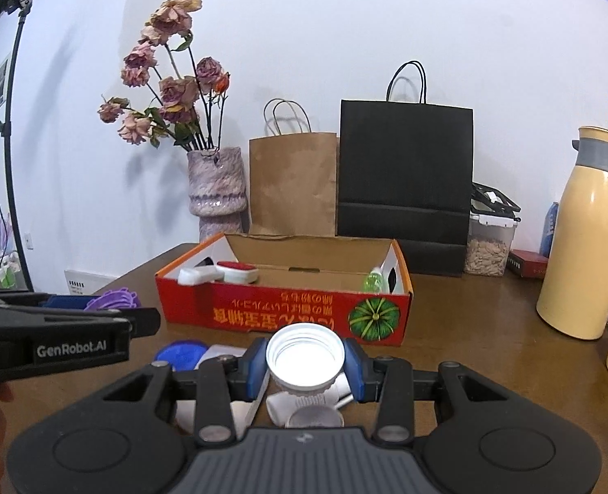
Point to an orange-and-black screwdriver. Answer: I can't spot any orange-and-black screwdriver.
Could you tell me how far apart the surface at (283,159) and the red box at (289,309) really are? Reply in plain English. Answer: A straight line from the surface at (283,159) to the red box at (289,309) would be 15.5 inches long.
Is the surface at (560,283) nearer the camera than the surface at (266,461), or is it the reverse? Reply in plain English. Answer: The nearer to the camera, of the surface at (560,283) and the surface at (266,461), is the surface at (266,461).
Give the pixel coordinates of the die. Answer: This photo doesn't show any die.
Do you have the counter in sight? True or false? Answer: true
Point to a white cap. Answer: (305,356)
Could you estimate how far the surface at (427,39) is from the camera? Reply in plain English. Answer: The distance from the camera to the surface at (427,39) is 20.9 inches.
